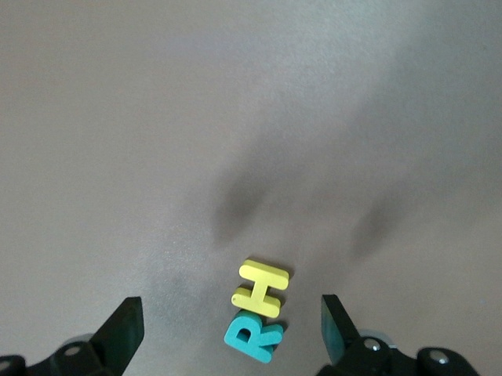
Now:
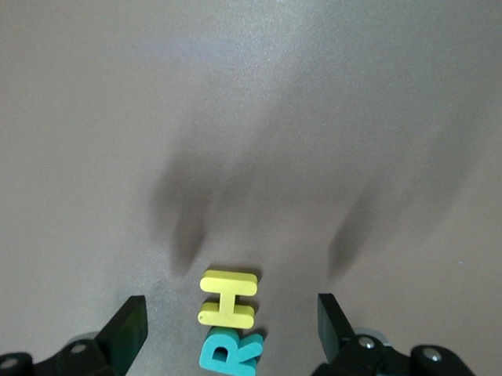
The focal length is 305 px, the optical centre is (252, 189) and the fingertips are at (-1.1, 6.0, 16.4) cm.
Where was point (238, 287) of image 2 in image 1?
[272, 279]
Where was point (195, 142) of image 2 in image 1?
[260, 148]
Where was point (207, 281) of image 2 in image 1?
[245, 269]
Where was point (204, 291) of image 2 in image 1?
[241, 276]
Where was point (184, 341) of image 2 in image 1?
[214, 317]
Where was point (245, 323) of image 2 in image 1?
[271, 313]
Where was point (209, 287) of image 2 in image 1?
[246, 274]
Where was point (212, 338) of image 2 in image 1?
[239, 319]
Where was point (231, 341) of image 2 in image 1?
[255, 325]
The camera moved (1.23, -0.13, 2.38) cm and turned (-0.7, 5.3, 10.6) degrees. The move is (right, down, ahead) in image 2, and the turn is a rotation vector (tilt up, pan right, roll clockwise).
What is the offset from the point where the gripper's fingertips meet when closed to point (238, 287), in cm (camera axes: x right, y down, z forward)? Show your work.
Same point in image 1: (272, 279)
Lens distortion: small
With the camera's turn undone = (272, 279) rotated by (0.7, -5.3, -10.6) degrees = (260, 272)
Parallax in x = 260 - 238 = 22 px
Pixels from centre = 260 - 252 = 8 px
Depth = (focal length * move right - pixels from centre * move ahead) / parallax = (305 * 1.23 - 8 * 2.38) / 22 = (375.15 - 19.04) / 22 = 356.11 / 22 = 16.2 cm
Right of the camera = (x - centre x) * depth / focal length = (238 - 252) * 16.2 / 305 = -0.7 cm
Down from the camera = (y - centre y) * depth / focal length = (287 - 189) * 16.2 / 305 = 5.2 cm
From the fingertips = (right, down, depth) - fingertips = (-0.7, 5.2, 16.2) - (-1.1, 6.0, 16.4) = (0.4, -0.8, -0.2) cm
Is that point where the fingertips would close? yes
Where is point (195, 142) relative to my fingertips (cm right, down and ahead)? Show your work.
Same point in image 1: (260, 148)
Lens distortion: small
With the camera's turn undone = (260, 148) rotated by (0.7, -5.3, -10.6) degrees = (224, 146)
Parallax in x = 224 - 195 = 29 px
Pixels from centre = 224 - 252 = -28 px
Depth = (focal length * move right - pixels from centre * move ahead) / parallax = (305 * 1.23 - (-28) * 2.38) / 29 = (375.15 - (-66.64)) / 29 = 441.79 / 29 = 15.2 cm
Right of the camera = (x - centre x) * depth / focal length = (195 - 252) * 15.2 / 305 = -2.8 cm
Down from the camera = (y - centre y) * depth / focal length = (142 - 189) * 15.2 / 305 = -2.3 cm
From the fingertips = (right, down, depth) - fingertips = (-2.8, -2.3, 15.2) - (-1.1, 6.0, 16.4) = (-1.7, -8.3, -1.2) cm
Is that point where the fingertips would close? no
